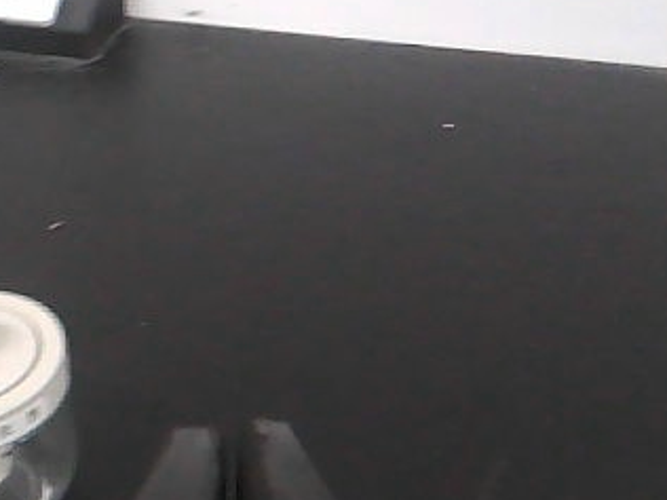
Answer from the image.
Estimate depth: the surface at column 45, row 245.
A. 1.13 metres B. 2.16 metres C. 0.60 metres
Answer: C
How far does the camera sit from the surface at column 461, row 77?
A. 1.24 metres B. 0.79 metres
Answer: B
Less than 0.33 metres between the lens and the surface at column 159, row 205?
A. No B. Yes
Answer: A
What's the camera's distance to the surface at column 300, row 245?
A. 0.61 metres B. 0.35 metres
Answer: A
